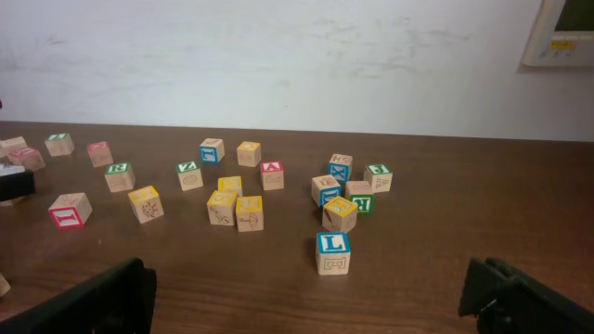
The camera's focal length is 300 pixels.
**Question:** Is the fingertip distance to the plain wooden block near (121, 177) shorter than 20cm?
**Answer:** No.

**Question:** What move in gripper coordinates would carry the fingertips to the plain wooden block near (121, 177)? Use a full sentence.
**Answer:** Measured from the fingertips in the end effector's frame, the plain wooden block near (121, 177) lies 25.3cm left, 12.4cm down and 31.3cm forward.

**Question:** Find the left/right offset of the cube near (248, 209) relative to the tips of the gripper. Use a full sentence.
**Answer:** The off-center distance of the cube near (248, 209) from the gripper centerline is 5.6cm left.

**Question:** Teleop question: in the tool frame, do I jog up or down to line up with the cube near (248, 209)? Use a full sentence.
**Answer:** To aim directly at the cube near (248, 209), the end effector must shift, in its own frame, down.

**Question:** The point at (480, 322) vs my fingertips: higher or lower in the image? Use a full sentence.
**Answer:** The point at (480, 322) is lower in the image.

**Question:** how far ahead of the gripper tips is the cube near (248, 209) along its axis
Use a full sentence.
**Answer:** The axial distance from the jaws to the cube near (248, 209) is 22.9cm.

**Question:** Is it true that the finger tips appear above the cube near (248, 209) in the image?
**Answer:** No.

